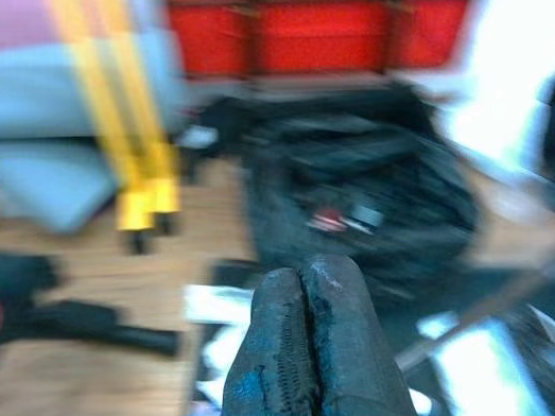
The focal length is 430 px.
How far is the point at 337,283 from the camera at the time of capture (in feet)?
0.26

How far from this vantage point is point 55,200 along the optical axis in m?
0.96

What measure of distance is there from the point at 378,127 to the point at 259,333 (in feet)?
2.98

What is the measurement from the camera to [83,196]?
0.99 meters

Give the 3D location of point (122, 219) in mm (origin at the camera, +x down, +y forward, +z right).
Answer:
(28, 1090, -395)

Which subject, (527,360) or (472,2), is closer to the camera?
(527,360)

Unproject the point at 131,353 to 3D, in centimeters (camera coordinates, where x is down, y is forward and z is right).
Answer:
(29.6, 86.5, -29.7)

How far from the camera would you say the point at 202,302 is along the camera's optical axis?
90.5 cm

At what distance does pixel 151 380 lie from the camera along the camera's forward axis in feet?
2.73

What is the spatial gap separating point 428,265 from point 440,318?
13.4cm

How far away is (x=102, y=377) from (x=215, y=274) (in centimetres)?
30.5

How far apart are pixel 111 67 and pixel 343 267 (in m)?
0.93

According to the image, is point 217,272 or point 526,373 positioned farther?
point 217,272

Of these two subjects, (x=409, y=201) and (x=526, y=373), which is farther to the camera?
(x=409, y=201)

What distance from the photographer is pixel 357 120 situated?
925 mm

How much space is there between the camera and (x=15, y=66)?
896 mm

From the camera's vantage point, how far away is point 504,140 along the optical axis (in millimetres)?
1102

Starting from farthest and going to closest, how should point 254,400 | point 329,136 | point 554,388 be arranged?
point 329,136 > point 554,388 > point 254,400

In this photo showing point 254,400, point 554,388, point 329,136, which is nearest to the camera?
point 254,400

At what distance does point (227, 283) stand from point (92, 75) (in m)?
0.51

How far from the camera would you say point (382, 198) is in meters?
0.99

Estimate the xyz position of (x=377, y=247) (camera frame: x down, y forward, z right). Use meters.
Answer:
(0.075, 0.805, 0.187)

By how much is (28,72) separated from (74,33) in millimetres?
186
